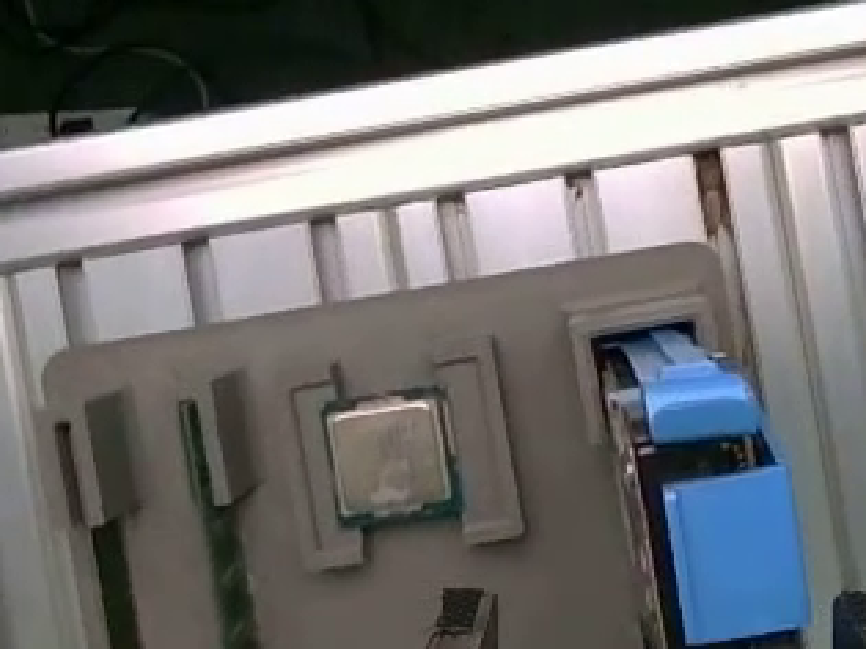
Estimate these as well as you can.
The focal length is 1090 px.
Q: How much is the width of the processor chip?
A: 3.3cm
